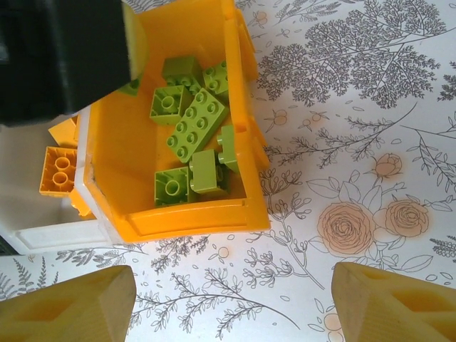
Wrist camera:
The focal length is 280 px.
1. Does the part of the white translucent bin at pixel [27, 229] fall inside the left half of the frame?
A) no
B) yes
B
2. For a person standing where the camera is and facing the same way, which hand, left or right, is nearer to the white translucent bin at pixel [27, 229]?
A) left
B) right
A
